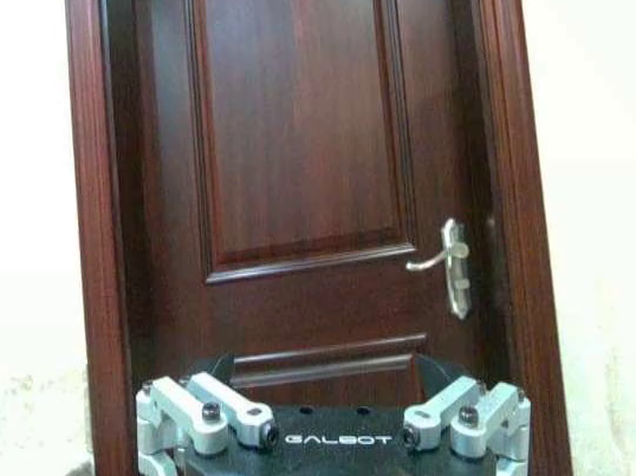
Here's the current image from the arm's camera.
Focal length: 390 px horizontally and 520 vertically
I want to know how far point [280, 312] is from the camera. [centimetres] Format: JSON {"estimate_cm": 78.6}
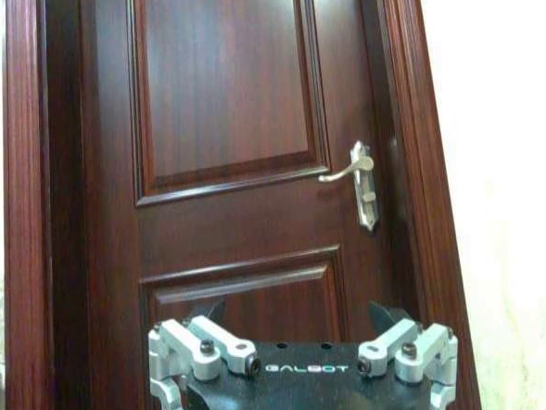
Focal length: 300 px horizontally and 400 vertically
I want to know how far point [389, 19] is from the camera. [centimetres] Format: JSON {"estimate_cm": 58.8}
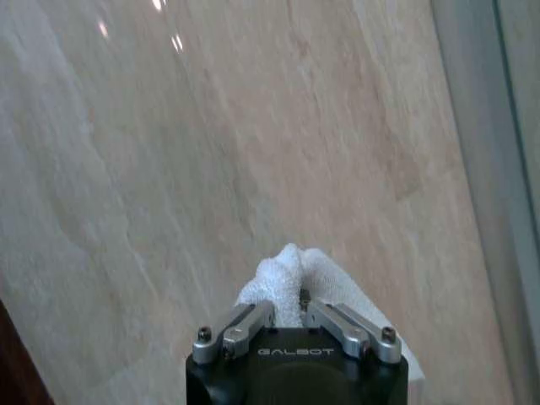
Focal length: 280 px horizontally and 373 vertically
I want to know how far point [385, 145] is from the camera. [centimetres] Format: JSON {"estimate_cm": 28.5}
